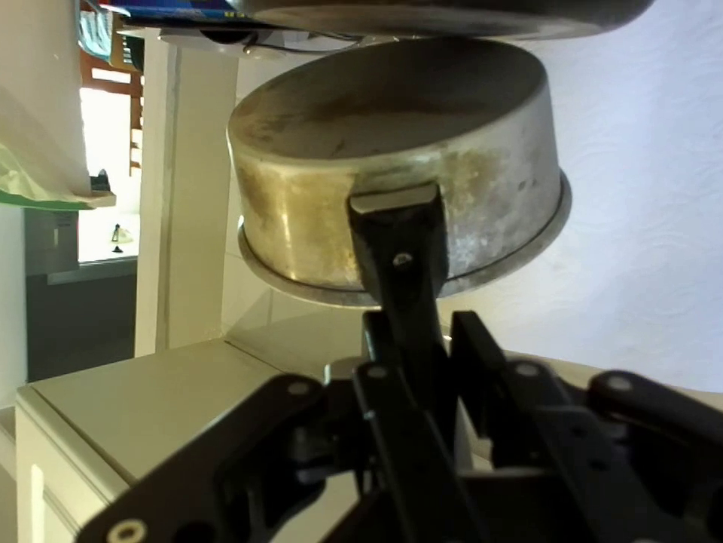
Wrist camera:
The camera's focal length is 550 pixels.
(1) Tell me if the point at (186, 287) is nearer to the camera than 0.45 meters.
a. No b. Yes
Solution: a.
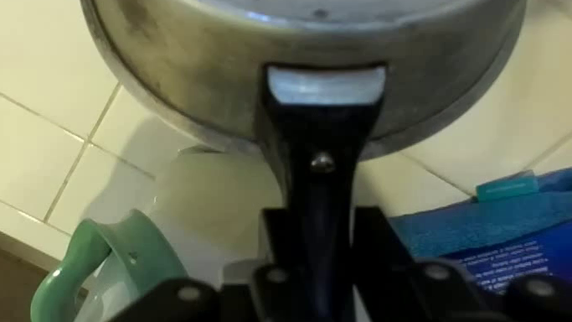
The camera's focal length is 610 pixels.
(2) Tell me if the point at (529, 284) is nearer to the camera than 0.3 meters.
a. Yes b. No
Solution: a.
